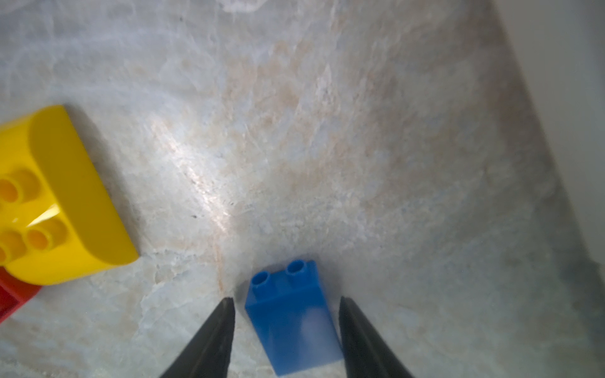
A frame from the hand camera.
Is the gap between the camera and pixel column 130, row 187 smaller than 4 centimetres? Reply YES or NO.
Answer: NO.
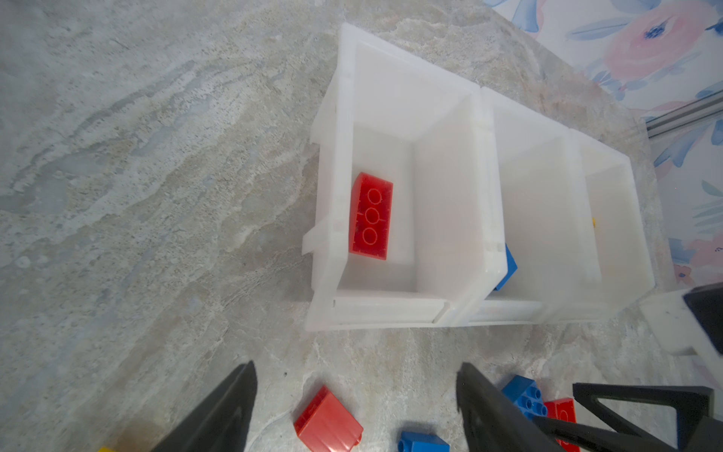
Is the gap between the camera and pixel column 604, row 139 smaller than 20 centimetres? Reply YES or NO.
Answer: NO.
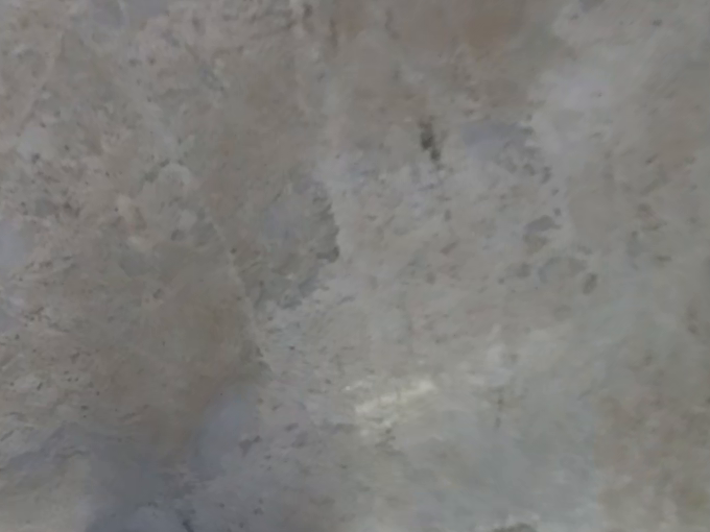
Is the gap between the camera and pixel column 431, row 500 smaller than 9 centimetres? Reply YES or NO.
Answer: NO.
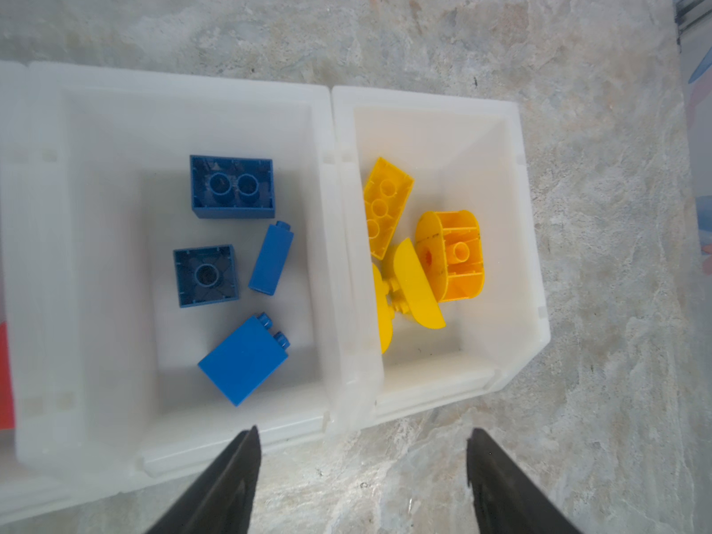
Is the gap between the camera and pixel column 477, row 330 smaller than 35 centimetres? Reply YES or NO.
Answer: YES.
